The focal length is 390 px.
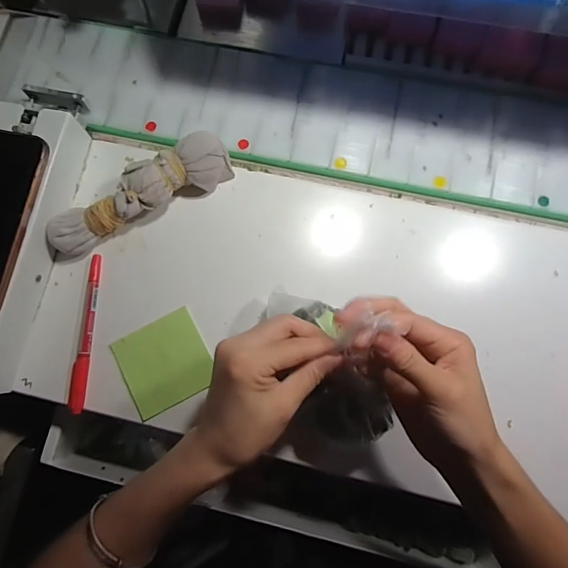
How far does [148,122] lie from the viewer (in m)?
0.384

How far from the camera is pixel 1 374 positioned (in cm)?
33.1

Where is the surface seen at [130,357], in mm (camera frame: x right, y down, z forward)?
(-139, 67, 351)

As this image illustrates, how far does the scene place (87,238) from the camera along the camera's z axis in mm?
354

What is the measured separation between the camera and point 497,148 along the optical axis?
38.7 cm

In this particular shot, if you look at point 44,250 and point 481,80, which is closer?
point 44,250

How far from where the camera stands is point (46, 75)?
396mm

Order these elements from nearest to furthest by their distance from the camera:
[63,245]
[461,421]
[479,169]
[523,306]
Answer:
[461,421], [63,245], [479,169], [523,306]

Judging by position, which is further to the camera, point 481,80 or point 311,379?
point 481,80

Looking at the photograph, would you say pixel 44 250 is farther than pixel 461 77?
No

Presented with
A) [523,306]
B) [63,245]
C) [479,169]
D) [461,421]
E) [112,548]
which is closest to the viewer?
[461,421]

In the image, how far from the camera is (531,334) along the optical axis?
28.24 inches

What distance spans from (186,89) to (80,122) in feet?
0.362

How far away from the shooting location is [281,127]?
0.389 meters

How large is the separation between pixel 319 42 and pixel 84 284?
0.347 meters

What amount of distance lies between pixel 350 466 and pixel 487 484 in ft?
0.368

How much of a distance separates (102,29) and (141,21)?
43 mm

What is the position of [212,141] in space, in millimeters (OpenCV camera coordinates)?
(-67, -132, 360)

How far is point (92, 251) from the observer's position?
14.63 inches

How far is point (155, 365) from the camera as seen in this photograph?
350 millimetres

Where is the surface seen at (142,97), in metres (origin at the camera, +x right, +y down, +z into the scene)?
(-0.146, -0.192, 0.394)

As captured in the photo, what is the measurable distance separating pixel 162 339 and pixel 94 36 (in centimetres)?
33.3

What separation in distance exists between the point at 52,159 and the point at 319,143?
24.7 centimetres
